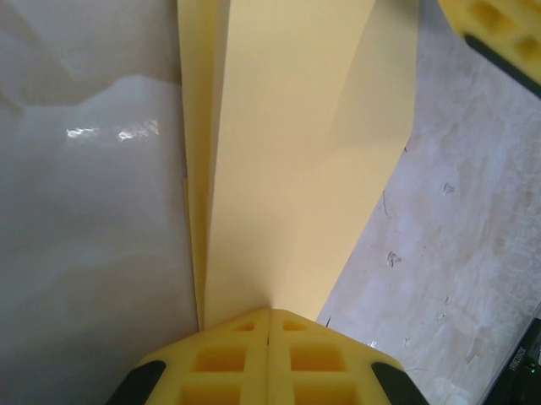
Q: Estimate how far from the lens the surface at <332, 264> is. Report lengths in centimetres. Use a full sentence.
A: The distance from the camera to the surface at <332, 264> is 11.0 centimetres.
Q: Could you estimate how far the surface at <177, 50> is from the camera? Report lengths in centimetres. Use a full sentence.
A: The distance from the camera to the surface at <177, 50> is 6.4 centimetres.
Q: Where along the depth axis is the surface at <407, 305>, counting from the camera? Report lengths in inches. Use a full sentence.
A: The distance from the camera to the surface at <407, 305> is 6.1 inches.
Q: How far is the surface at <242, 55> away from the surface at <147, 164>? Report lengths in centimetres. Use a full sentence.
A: The vector from the surface at <242, 55> to the surface at <147, 164> has a length of 3.0 centimetres.
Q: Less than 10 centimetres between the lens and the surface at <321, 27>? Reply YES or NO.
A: YES
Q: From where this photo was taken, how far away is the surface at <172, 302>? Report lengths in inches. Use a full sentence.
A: From the viewpoint of this photo, the surface at <172, 302> is 2.9 inches away.
